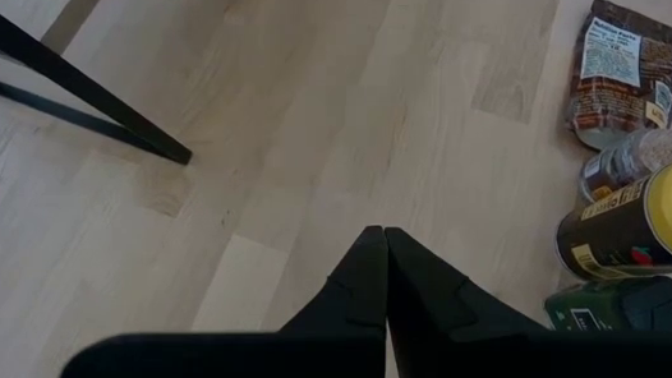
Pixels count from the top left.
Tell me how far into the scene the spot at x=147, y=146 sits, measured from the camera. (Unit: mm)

313 mm

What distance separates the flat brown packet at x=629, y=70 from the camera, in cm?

28.8 cm

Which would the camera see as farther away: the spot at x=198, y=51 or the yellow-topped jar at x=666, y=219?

The spot at x=198, y=51

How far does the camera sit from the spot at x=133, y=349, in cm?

3.6 cm

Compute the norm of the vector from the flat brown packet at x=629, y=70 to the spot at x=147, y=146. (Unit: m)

0.358 m

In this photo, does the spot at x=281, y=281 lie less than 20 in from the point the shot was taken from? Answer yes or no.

Yes

